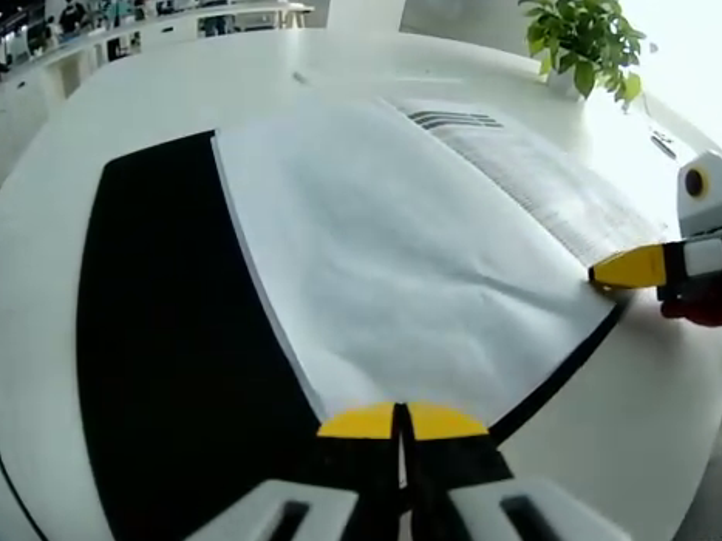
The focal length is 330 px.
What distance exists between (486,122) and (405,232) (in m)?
0.237

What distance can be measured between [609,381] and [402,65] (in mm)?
583

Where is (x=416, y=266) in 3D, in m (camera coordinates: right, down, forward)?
(0.030, -0.002, 0.174)

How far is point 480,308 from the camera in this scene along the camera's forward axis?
0.158m

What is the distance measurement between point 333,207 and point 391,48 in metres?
0.645

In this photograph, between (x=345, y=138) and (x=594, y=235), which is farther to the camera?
(x=345, y=138)

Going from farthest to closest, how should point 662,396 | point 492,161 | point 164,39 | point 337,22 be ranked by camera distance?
point 337,22, point 164,39, point 492,161, point 662,396

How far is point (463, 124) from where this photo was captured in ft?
1.017

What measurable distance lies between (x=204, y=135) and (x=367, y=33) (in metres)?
0.800

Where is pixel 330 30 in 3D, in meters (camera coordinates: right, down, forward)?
(-0.115, -0.705, 0.773)

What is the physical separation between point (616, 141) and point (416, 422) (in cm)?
67.5

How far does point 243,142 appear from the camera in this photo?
0.826 ft

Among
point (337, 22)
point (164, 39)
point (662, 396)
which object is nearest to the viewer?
point (662, 396)

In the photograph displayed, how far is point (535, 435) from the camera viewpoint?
0.118 metres

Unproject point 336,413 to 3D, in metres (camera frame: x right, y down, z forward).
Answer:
(-0.011, 0.056, 0.120)

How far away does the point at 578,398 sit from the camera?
12.9 cm

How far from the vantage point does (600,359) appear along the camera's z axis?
0.144 m

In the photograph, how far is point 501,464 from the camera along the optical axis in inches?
2.56

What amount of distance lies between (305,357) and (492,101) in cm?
48.1

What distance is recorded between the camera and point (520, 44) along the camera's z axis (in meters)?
1.988

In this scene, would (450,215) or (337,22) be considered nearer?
(450,215)

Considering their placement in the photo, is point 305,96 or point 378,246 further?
point 305,96

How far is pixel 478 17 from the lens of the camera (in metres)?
2.156
